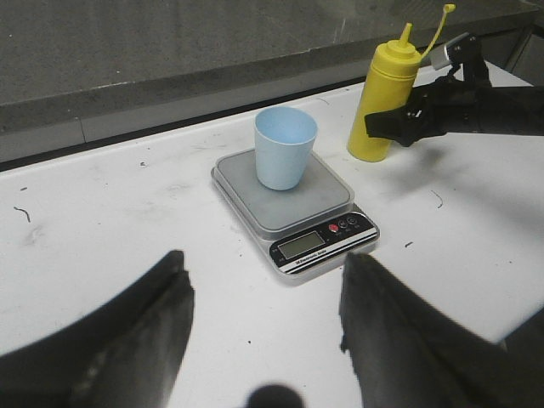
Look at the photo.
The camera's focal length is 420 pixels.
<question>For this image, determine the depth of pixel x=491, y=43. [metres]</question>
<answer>Roughly 0.980 m from the viewpoint.</answer>
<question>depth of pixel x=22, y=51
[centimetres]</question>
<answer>Its depth is about 59.1 cm.</answer>
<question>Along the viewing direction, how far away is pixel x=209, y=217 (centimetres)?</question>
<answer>About 52.4 cm.</answer>
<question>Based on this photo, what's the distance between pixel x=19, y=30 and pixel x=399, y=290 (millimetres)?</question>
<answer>approx 733 mm</answer>
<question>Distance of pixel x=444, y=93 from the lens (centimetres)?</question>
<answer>It's about 50.2 cm away.</answer>
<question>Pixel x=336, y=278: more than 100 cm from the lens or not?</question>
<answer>No.</answer>
